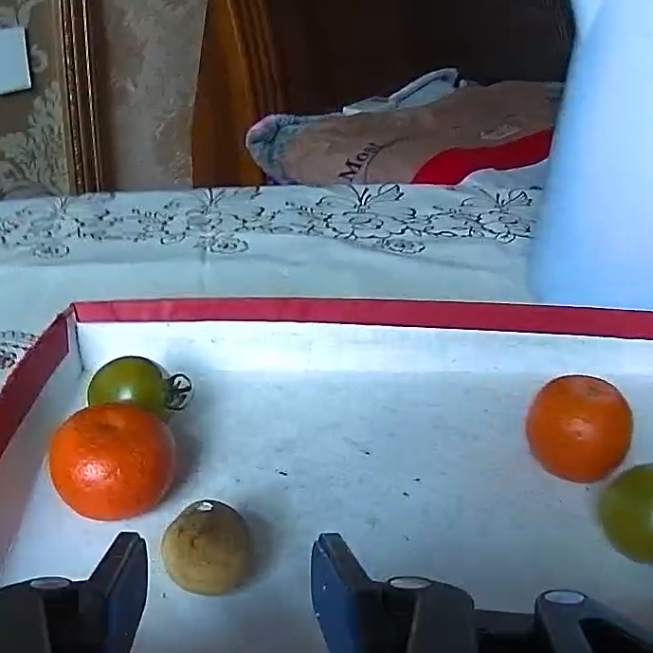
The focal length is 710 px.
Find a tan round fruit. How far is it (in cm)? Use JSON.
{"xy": [207, 546], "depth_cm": 20.6}
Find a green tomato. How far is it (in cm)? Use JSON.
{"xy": [649, 503], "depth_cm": 20.4}
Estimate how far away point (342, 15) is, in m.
1.250
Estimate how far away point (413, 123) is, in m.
1.145
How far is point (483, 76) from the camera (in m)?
1.677
